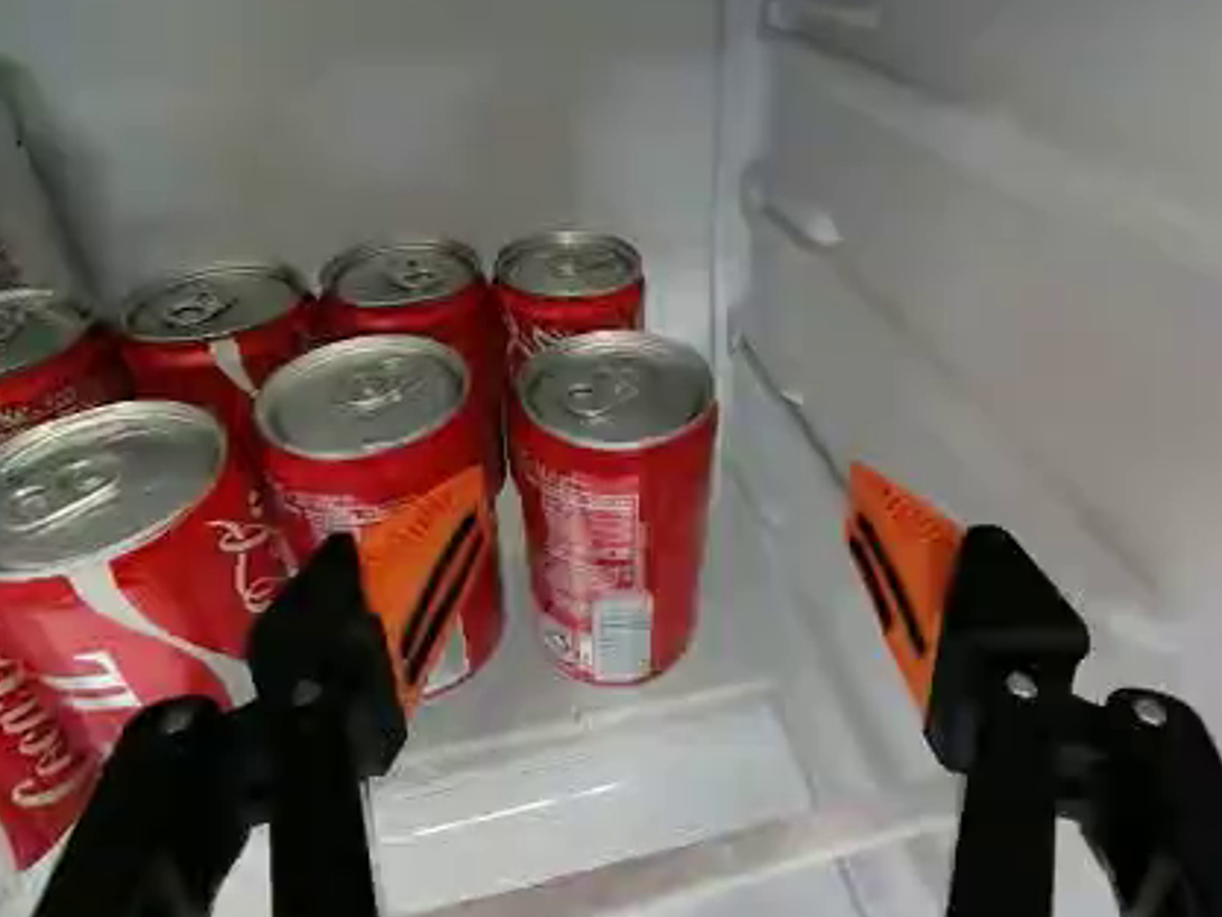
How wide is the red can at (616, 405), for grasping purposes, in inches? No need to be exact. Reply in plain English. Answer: Edge to edge, the red can at (616, 405) spans 2 inches.
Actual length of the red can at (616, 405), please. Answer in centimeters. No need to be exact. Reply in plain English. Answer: The longest side of the red can at (616, 405) is approximately 11 centimeters.
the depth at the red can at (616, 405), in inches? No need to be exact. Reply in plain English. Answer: Looking through the camera, the red can at (616, 405) is about 7 inches away.
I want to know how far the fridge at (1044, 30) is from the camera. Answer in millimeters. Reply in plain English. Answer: Along the camera's viewing axis, the fridge at (1044, 30) is 175 millimeters out.
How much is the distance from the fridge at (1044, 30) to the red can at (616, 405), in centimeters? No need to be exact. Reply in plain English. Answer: The Euclidean distance from the fridge at (1044, 30) to the red can at (616, 405) measures 14 centimeters.
